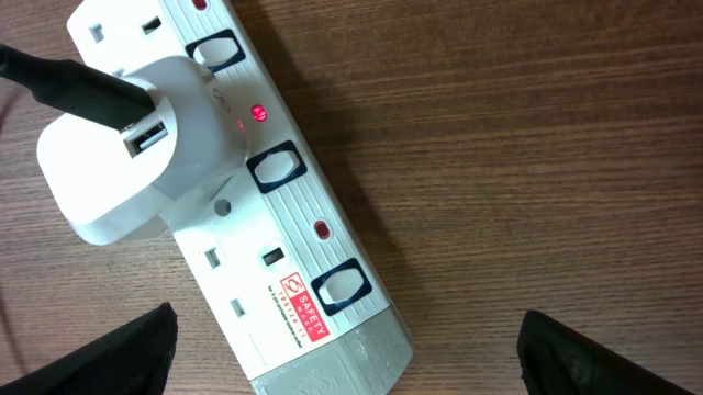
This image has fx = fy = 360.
Q1. side-to-side offset of the white plug adapter at (130,176) from fingertips
A1. Probably 69 mm left.

Q2. In the picture from the camera on the wrist, what's the up/down difference between the white plug adapter at (130,176) and the gripper's direction line?
A2. It's 31 mm up.

Q3. What is the depth gap between the gripper fingertips and the white plug adapter at (130,176), along the approach direction only?
A3. It's 32 mm.

